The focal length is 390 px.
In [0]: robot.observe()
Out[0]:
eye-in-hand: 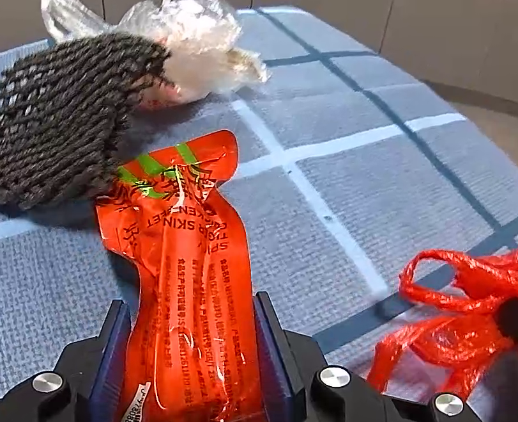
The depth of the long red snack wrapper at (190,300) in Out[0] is 11.8 cm.
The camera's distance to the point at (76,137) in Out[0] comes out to 17.1 cm.
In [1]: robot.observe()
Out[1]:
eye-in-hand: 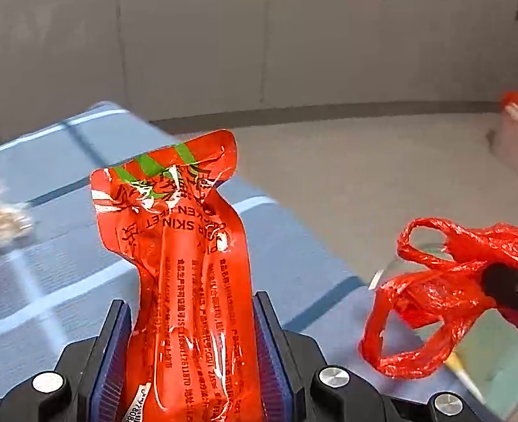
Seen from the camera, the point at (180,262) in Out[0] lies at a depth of 12.7 cm.
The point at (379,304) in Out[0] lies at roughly 17.9 cm from the camera.
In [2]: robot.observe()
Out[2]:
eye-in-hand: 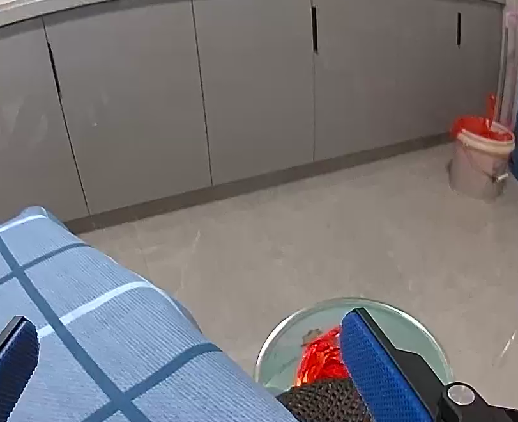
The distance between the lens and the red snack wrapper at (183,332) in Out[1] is 11.0 cm.
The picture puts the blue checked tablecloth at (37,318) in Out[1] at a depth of 22.1 cm.
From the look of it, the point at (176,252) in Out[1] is 13.0 cm from the camera.
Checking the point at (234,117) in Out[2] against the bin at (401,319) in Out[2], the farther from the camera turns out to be the point at (234,117) in Out[2].
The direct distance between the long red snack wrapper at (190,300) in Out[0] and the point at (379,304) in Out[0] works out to 10.1 cm.
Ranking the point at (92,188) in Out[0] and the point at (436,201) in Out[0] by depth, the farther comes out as the point at (436,201) in Out[0].
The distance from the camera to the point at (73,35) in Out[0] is 20.6 cm.
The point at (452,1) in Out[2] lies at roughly 142.3 cm from the camera.
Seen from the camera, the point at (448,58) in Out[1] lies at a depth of 139.1 cm.
